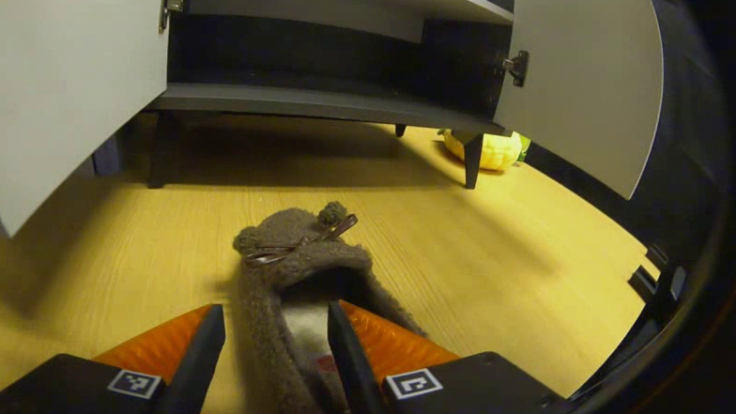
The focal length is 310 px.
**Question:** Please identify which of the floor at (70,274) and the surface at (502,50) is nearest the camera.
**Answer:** The floor at (70,274).

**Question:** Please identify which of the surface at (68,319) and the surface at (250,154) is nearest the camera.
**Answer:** The surface at (68,319).

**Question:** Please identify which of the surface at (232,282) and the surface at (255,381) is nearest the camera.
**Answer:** The surface at (255,381).

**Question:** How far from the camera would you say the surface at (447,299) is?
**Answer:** 285 millimeters.

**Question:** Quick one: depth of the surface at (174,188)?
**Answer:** 310 millimeters.

